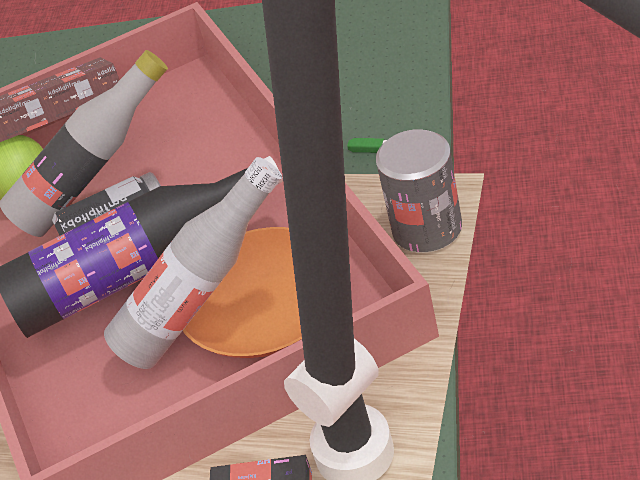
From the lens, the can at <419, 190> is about 1167mm away.
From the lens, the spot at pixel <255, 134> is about 1423mm away.
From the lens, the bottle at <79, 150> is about 1257mm away.
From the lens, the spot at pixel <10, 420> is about 1084mm away.
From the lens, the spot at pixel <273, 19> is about 667mm away.
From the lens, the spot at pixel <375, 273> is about 1222mm away.
